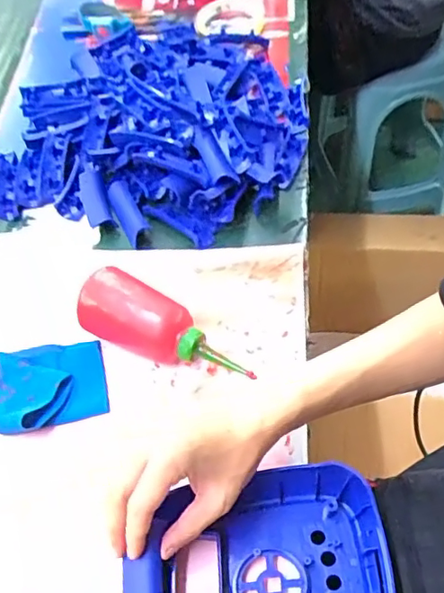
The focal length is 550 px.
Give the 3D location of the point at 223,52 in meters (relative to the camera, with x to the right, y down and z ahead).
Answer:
(0.006, -0.295, 0.795)

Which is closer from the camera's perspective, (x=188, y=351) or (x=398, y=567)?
(x=398, y=567)

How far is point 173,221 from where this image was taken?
628 mm

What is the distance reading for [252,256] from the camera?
60.2 cm

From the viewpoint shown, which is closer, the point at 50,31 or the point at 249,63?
the point at 249,63

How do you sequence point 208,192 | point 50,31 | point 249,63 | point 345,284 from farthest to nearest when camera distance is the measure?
point 345,284 > point 50,31 > point 249,63 > point 208,192

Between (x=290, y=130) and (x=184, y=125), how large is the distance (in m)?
0.135

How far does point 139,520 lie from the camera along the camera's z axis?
1.107ft

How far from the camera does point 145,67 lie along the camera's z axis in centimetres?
77.3

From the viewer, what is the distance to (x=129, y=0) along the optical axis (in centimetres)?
95.9

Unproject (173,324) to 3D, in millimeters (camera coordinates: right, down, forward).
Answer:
(-42, 28, 500)

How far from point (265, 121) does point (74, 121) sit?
0.747 ft

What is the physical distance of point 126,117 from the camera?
67.4cm

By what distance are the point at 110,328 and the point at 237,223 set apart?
204 mm

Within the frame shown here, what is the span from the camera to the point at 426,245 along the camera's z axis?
1218mm

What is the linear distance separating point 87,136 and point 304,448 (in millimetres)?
438

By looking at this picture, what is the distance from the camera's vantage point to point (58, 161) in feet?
2.236

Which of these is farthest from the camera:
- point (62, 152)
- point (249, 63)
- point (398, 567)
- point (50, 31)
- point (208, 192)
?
point (50, 31)

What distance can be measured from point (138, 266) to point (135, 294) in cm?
10.9

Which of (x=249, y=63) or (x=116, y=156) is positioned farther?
(x=249, y=63)

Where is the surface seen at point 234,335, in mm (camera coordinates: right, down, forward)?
(13, 40, 541)

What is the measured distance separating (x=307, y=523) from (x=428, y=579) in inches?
3.90

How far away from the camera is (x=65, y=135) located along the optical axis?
0.702m
